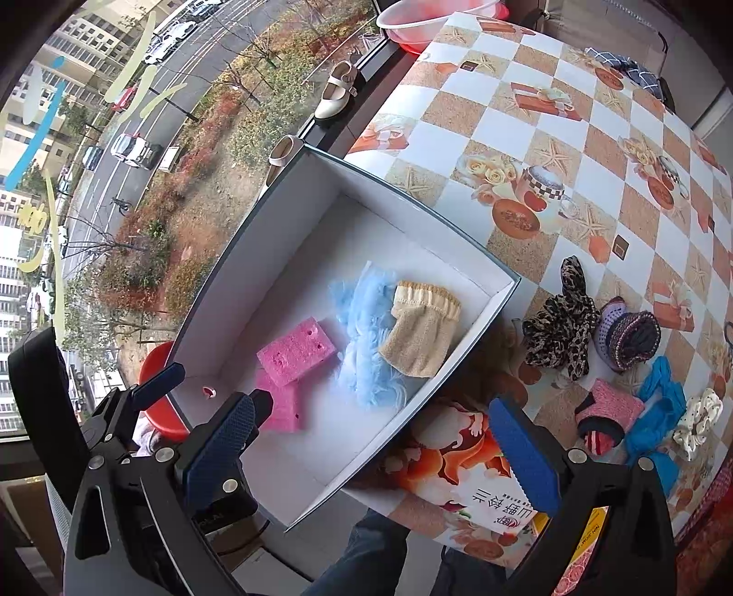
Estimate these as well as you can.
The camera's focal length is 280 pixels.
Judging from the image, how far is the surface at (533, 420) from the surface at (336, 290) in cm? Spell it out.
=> twenty-four centimetres
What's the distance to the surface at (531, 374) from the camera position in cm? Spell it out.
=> twenty-four centimetres
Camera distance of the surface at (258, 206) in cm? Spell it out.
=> twenty-two centimetres
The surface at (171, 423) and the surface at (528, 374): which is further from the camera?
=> the surface at (171, 423)
